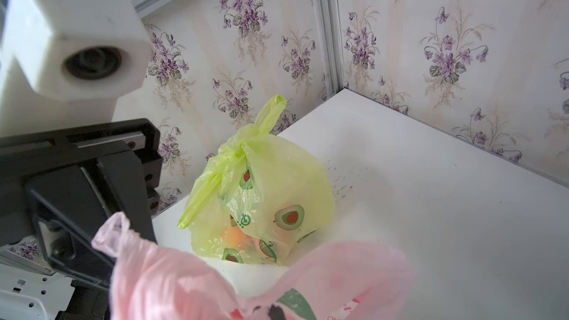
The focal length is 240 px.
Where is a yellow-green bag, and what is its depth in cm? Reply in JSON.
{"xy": [260, 200], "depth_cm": 35.5}
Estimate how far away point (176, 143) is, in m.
0.661
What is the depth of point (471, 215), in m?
0.389
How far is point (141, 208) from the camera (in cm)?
11.9
